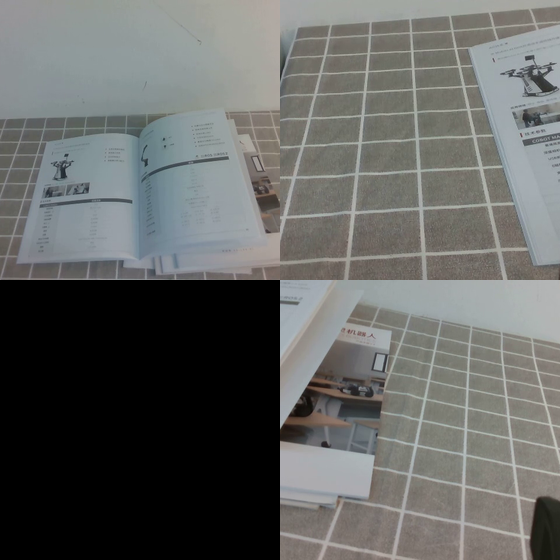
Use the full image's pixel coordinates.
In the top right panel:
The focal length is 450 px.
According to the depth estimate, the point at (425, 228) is 12.1 inches from the camera.
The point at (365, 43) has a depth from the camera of 20.4 inches.
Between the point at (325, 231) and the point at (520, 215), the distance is 5.3 inches.
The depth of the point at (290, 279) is 11.1 inches.
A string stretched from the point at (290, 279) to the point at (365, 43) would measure 12.1 inches.
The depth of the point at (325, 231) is 12.2 inches.
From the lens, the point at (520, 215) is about 12.3 inches away.
